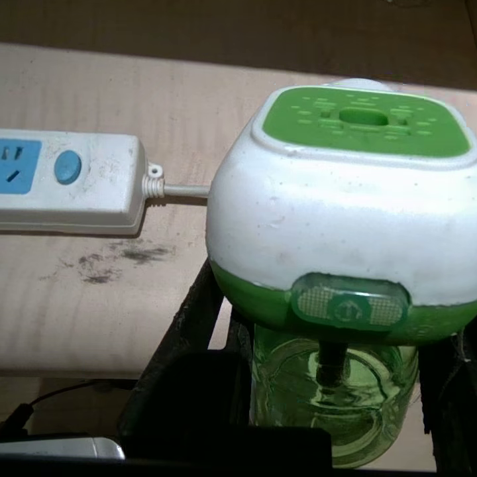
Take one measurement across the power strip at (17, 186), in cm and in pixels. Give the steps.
Actual size ~ 5.5 cm
Edge pixels: (16, 229), (19, 130)
Apparent size = sqrt((19 - 16)**2 + (229 - 130)**2) = 99 px
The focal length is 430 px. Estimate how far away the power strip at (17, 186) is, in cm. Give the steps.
Distance = focal length * actual size / apparent size = 430 * 5.5 / 99 = 23.9 cm
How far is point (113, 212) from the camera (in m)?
0.225
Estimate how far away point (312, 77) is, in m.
0.314
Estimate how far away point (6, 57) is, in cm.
30.3
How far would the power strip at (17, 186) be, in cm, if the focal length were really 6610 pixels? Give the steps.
Distance = focal length * actual size / apparent size = 6610 * 5.5 / 99 = 367.2 cm
